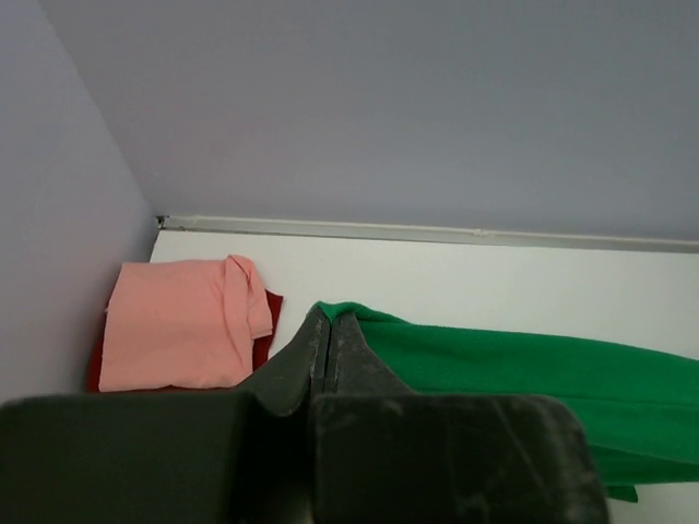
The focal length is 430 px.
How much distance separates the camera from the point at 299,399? 0.07m.
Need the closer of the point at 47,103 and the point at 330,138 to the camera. The point at 47,103.
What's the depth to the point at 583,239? 0.82m.
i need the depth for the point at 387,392 0.08m.
